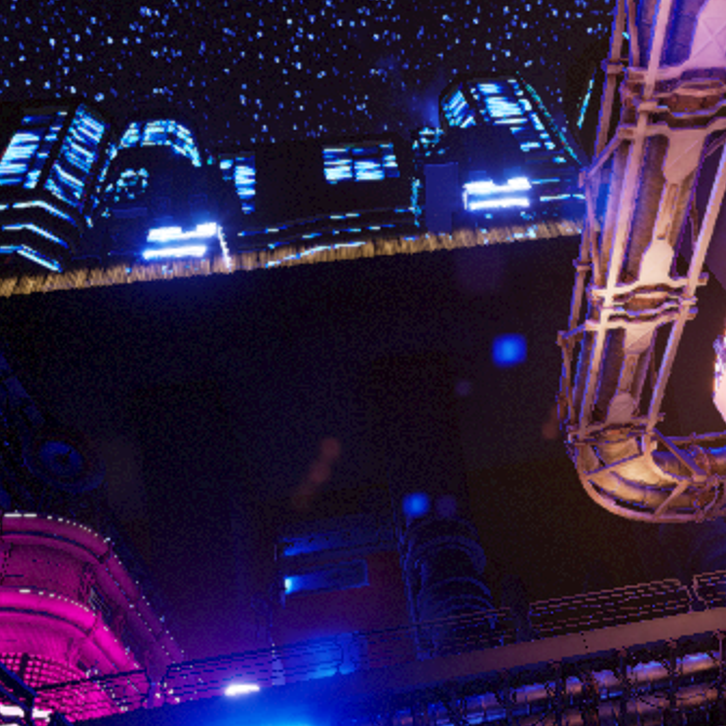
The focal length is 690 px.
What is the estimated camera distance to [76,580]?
40.2 metres

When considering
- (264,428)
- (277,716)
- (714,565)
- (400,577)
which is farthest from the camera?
(264,428)

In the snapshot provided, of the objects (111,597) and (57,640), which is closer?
(57,640)

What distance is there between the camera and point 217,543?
237ft

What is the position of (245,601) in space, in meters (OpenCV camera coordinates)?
(-12.05, 25.35, 72.52)

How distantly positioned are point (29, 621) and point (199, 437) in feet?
128

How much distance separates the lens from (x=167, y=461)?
7472cm

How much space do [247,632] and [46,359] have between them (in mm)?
34775

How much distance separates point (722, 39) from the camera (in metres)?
12.9

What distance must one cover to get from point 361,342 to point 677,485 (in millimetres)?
53281

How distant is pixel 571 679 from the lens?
1888 centimetres

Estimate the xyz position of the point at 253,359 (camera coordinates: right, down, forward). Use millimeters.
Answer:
(-10919, 110, 74995)

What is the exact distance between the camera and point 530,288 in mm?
74838

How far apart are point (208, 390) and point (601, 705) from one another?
61678 millimetres

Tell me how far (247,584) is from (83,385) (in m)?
26.6

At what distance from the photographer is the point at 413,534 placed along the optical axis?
211 ft

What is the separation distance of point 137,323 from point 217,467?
55.6 feet

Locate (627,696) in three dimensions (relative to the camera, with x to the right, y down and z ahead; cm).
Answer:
(768, 972, 1833)

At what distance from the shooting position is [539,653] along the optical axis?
18.5 metres

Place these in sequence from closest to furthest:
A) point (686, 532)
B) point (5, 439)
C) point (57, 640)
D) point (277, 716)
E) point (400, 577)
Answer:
point (277, 716) → point (57, 640) → point (5, 439) → point (686, 532) → point (400, 577)

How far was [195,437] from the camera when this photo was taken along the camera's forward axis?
75.0 metres

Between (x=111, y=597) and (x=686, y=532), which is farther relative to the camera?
(x=686, y=532)

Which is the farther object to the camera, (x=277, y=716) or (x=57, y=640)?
(x=57, y=640)
